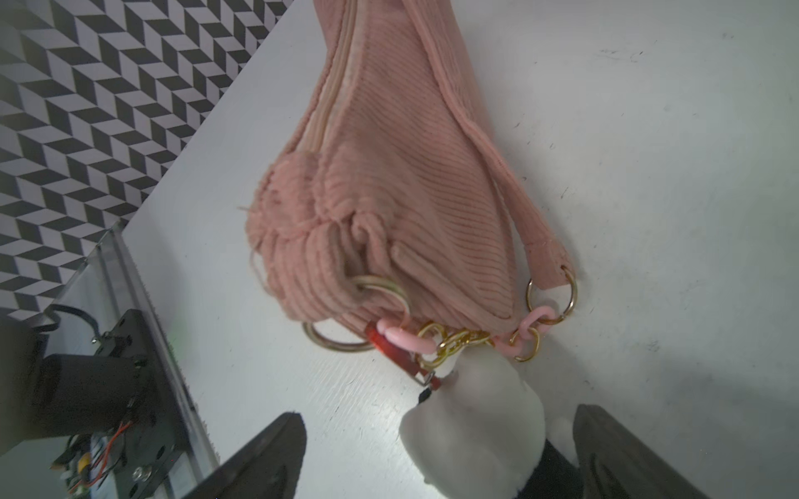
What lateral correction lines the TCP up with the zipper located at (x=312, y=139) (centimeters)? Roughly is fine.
Estimate: 4 centimeters left.

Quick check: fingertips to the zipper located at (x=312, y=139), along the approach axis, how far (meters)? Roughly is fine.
The zipper located at (x=312, y=139): 0.04 meters.

